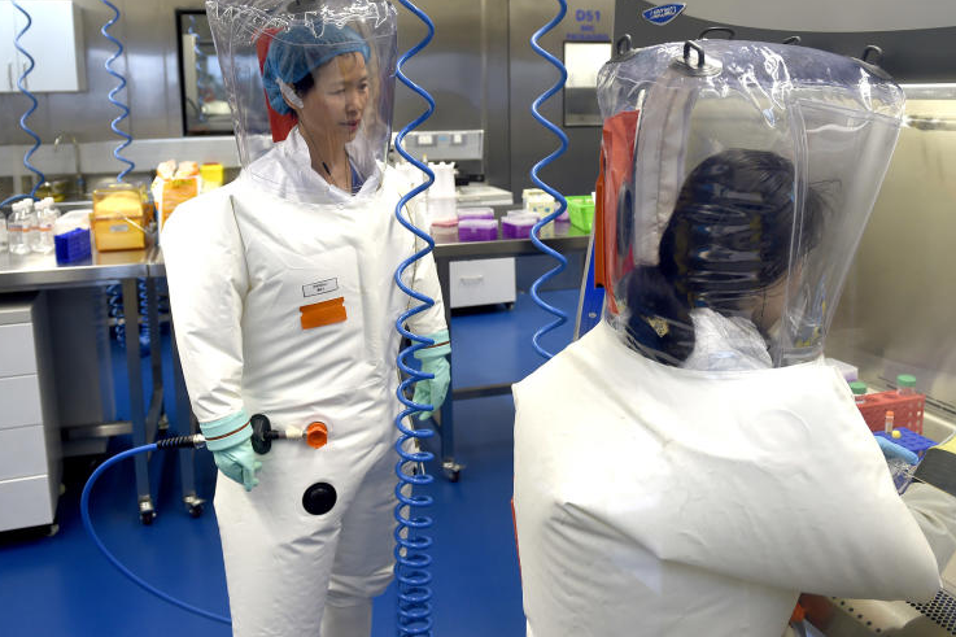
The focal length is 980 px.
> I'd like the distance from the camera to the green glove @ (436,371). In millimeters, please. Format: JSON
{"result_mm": 2061}
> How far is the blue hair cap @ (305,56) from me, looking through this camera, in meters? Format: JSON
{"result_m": 1.794}
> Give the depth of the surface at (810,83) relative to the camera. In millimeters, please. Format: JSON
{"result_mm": 1306}
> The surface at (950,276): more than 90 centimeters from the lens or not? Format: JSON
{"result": true}
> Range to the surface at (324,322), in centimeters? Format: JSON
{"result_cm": 184.5}
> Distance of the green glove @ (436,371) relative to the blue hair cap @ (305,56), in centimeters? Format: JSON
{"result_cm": 71.0}
